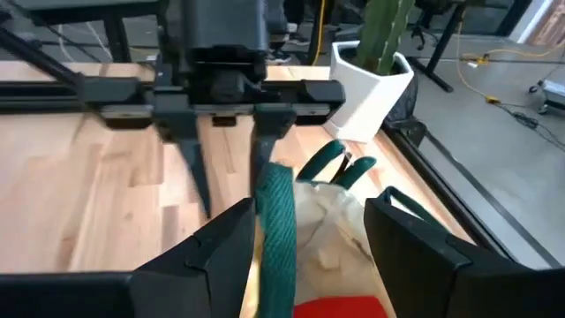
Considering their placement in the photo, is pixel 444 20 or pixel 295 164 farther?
pixel 444 20

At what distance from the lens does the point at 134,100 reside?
0.19m

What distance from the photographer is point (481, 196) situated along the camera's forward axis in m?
1.76

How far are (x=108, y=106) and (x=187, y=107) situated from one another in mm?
52

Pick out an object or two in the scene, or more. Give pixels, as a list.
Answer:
- green loop handle [278,234]

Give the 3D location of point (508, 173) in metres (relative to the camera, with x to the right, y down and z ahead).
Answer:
(1.540, 0.104, 1.976)

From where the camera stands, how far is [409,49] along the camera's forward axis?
3.46 m

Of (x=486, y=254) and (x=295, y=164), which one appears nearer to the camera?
(x=486, y=254)

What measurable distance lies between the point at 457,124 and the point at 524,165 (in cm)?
55.5

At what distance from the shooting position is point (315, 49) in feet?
8.02

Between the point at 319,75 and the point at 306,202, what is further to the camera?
the point at 319,75

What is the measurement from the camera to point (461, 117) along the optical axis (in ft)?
8.05

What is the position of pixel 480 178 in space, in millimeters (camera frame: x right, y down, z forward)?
(1287, 134, 1890)

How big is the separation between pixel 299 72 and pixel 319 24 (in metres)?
1.88

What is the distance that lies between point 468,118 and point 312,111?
8.952ft

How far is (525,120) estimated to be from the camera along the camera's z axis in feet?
8.47

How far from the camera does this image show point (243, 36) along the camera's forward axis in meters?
0.16

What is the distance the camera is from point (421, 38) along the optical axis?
3641mm
